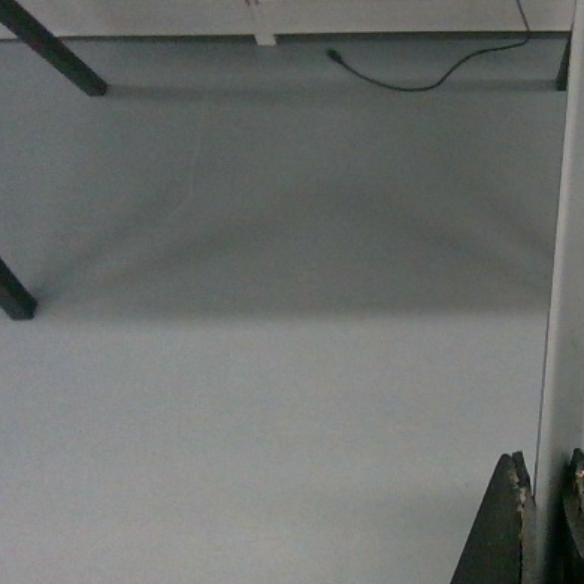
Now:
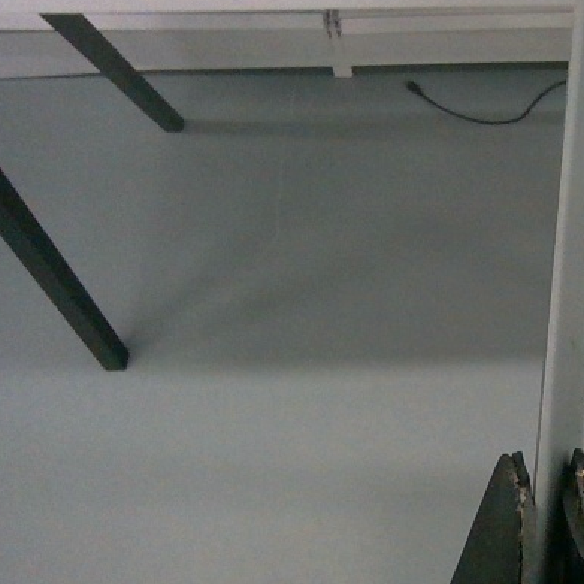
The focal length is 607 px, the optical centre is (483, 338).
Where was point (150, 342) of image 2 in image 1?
[59, 293]
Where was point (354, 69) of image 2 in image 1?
[276, 37]
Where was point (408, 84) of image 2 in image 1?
[328, 52]
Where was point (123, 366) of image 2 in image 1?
[30, 316]
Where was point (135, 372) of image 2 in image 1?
[42, 321]
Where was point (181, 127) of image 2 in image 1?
[102, 91]
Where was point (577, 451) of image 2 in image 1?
on the gripper
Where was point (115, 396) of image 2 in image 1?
[21, 344]
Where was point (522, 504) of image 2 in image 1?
on the gripper
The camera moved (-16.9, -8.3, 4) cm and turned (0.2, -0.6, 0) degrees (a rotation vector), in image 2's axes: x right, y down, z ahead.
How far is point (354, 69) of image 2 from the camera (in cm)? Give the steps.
Same point in image 1: (276, 37)
Lens distortion: small
Corrected for the turn = (276, 37) rotated by (-0.2, 0.6, 0) degrees = (283, 41)
Shift in x = 283 − 354 = -71 px
Pixels from centre = 283 − 483 = -200 px
Depth = (focal length × move right − pixels from centre × move ahead) / shift = (607 × (-16.9) − (-200) × 4) / (-71) = (-10258.3 − (-800)) / (-71) = -9458.3 / (-71) = 133.2 cm
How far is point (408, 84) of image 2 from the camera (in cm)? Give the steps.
Same point in image 1: (328, 52)
Lens distortion: small
Corrected for the turn = (328, 52) rotated by (-0.2, 0.6, 0) degrees = (335, 55)
Shift in x = 335 − 408 = -73 px
Pixels from centre = 335 − 483 = -148 px
Depth = (focal length × move right − pixels from centre × move ahead) / shift = (607 × (-16.9) − (-148) × 4) / (-73) = (-10258.3 − (-592)) / (-73) = -9666.3 / (-73) = 132.4 cm
